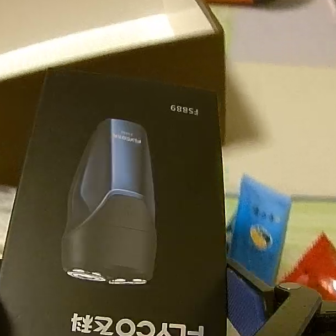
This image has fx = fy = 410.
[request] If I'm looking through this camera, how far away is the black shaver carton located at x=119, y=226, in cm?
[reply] 12.2
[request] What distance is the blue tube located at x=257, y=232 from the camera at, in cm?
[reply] 28.9
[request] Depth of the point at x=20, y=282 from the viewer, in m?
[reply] 0.110
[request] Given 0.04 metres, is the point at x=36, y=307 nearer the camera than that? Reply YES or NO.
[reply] NO.
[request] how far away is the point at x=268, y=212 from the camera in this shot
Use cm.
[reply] 30.5
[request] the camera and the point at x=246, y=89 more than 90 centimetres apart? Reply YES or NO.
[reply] NO.
